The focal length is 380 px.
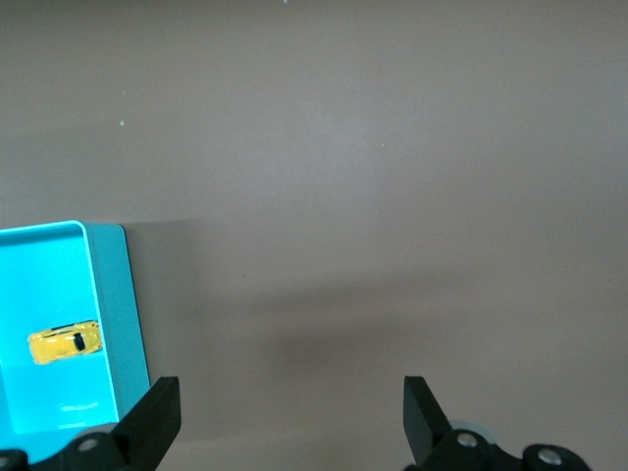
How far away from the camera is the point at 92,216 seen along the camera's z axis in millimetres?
549

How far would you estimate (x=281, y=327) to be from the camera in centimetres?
55.7

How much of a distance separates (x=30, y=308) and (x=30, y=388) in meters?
0.125

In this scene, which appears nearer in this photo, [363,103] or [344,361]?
[363,103]

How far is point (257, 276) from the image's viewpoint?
1.807 feet

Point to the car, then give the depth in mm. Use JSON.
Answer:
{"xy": [65, 343], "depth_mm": 529}

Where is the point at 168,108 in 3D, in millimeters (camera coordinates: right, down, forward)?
(-209, -184, 531)

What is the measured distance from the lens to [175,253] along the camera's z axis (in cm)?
55.1

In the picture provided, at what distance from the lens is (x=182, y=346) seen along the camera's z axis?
22.26 inches

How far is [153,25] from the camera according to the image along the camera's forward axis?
0.520 m

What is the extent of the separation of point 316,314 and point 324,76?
0.335 metres

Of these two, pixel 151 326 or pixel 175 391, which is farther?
pixel 151 326

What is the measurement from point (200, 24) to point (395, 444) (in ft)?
2.198

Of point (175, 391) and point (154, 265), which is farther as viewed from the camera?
point (154, 265)

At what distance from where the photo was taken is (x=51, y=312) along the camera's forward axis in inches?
22.24

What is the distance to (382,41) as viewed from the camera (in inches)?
20.22

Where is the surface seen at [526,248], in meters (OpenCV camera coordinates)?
(0.297, 0.013, 0.536)

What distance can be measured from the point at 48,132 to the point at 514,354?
2.445ft
